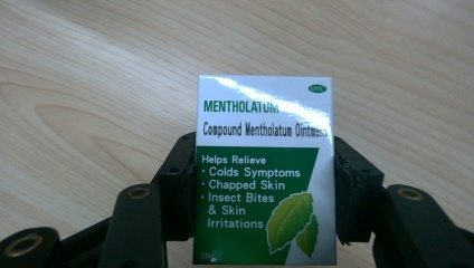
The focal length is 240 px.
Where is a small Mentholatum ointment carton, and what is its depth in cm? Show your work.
Position in the image: (265, 203)
Endpoints: (198, 169), (332, 169)
Span in the image = 332 - 198 = 134 px
True span ≈ 4.5 cm
Distance from the camera = focal length × true span / span in the image = 240 × 4.5 / 134 = 8.1 cm
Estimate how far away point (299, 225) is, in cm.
7.9
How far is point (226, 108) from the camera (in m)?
0.08
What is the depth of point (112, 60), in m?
0.15
